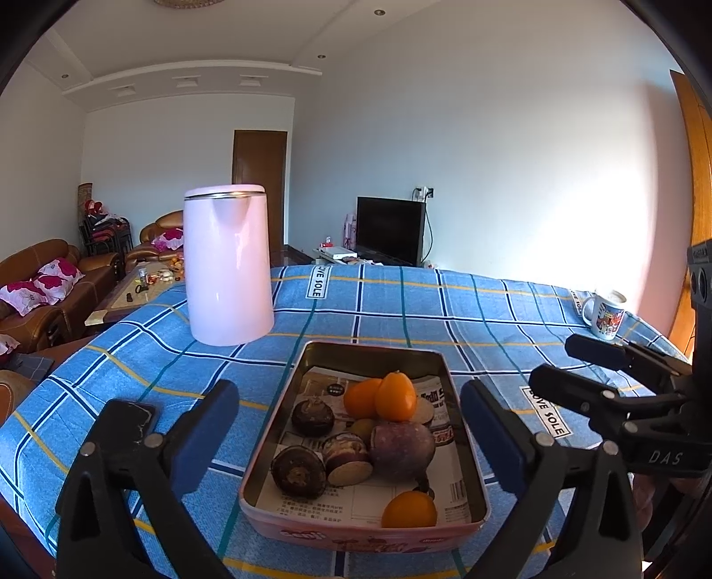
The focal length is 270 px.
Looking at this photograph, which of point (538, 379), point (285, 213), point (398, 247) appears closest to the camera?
point (538, 379)

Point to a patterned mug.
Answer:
(604, 314)

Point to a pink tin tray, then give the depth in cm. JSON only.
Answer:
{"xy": [276, 430], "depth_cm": 19.8}

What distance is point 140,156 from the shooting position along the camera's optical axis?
2.640 m

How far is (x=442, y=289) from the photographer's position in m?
0.504

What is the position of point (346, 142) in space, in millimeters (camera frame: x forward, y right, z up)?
(2509, -17, 1708)

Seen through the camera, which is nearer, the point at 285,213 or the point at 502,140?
the point at 502,140

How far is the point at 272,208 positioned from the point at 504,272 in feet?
12.534

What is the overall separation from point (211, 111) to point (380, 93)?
109.43 inches

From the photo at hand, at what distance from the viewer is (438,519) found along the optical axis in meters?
0.143

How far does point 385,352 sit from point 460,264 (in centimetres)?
154.0

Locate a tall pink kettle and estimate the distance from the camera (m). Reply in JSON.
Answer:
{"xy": [228, 267], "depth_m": 0.324}

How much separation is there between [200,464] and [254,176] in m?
4.535

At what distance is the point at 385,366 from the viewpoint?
0.296 meters

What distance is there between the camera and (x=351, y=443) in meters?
0.179

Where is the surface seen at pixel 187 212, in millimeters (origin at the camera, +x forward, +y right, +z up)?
(294, -208, 120)

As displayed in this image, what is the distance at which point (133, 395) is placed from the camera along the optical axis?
223 millimetres

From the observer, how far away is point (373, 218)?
2056 millimetres

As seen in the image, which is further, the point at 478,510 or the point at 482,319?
the point at 482,319

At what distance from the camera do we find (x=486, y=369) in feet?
1.061
